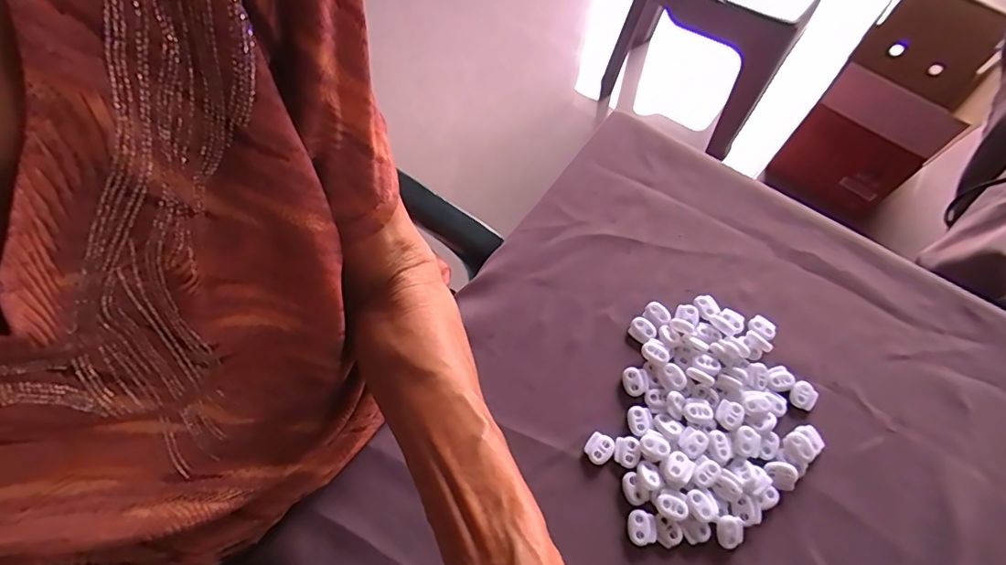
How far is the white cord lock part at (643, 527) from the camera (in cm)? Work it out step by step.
Edges: (641, 509), (641, 546)
Physical size ≈ 2.6 cm
Size in pixels = 546 − 509 = 37 px
Focal length ≈ 510 px
Depth = focal length × physical size / size in pixels = 510 × 2.6 / 37 = 35.8 cm
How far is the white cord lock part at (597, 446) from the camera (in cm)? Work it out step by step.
Edges: (608, 435), (591, 462)
Physical size ≈ 2.4 cm
Size in pixels = √((608 − 591)² + (462 − 435)²) = 32 px
Depth = focal length × physical size / size in pixels = 510 × 2.4 / 32 = 38.2 cm
